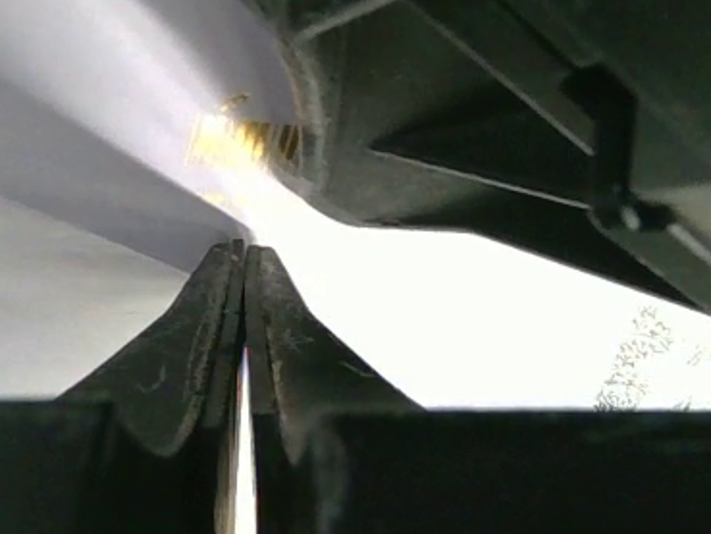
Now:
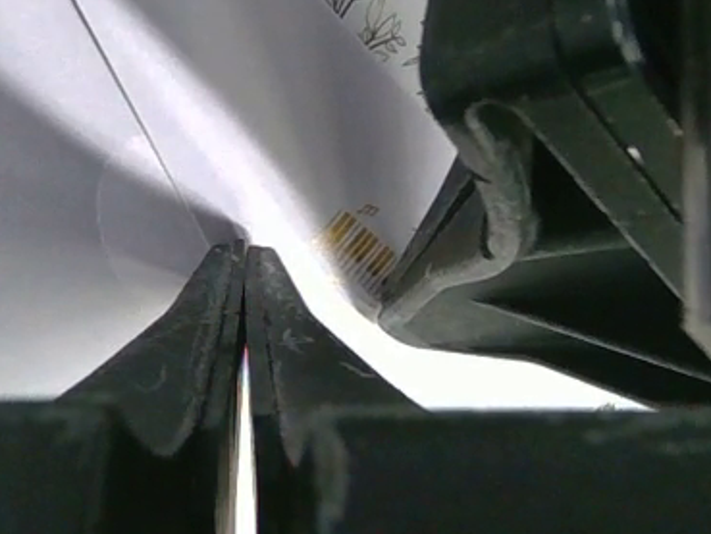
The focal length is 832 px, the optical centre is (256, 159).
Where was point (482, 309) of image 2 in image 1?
[387, 161]
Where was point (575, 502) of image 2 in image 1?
on the gripper
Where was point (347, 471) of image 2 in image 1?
on the gripper
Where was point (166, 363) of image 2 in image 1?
on the gripper
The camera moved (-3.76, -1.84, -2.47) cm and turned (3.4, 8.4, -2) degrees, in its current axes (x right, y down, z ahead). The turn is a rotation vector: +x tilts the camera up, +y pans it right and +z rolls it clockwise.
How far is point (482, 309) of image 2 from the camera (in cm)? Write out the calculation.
In image 1: (387, 161)
Lens distortion: small
With the camera's turn undone = (387, 161) rotated by (-3.4, -8.4, 2) degrees = (263, 213)
Parallax in x = 263 − 482 = -219 px
Pixels from centre = 263 − 256 = 7 px
Depth = (focal length × move right − pixels from centre × move ahead) ÷ parallax = (832 × (-3.76) − 7 × (-2.47)) ÷ (-219) = (-3128.32 − (-17.29)) ÷ (-219) = -3111.03 ÷ (-219) = 14.2 cm
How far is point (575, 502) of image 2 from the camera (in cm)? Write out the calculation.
In image 1: it moves with the camera, so can't triangulate
Estimated depth ≈ 3.1 cm
